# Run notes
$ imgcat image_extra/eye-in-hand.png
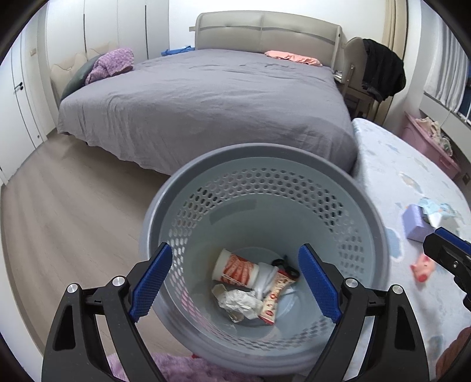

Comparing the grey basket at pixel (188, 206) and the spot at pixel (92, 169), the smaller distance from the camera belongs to the grey basket at pixel (188, 206).
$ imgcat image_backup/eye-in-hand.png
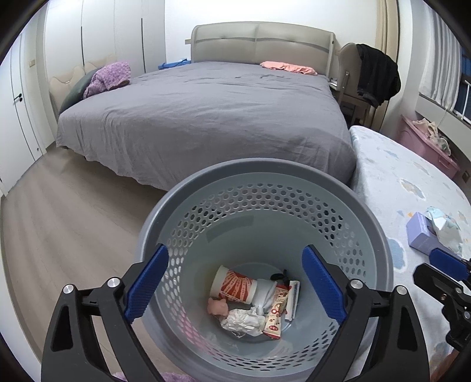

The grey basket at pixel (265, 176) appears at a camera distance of 251 millimetres.
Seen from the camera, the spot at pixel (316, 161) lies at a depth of 306 millimetres.
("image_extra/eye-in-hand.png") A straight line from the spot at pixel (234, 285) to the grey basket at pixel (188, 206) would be 201 millimetres long.
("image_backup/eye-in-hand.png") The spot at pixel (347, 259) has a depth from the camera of 201 millimetres.
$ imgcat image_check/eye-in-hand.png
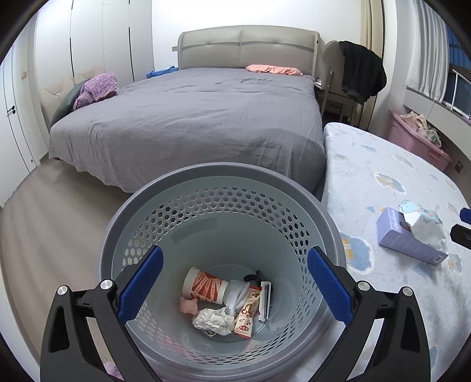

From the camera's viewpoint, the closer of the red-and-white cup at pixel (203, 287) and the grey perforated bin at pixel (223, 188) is the grey perforated bin.
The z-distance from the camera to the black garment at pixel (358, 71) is 822 millimetres.
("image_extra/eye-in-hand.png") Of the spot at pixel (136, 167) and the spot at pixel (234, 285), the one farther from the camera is the spot at pixel (136, 167).
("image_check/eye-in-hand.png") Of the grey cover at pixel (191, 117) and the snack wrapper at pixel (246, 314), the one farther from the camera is the grey cover.
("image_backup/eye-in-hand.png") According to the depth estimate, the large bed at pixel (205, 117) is 368 millimetres from the camera.
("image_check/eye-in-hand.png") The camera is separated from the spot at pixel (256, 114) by 372 millimetres.
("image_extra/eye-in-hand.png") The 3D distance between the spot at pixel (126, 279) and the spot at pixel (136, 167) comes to 1011 millimetres.
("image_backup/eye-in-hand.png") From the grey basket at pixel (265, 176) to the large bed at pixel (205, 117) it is 215 millimetres.
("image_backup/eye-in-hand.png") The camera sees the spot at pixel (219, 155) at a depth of 379 millimetres.
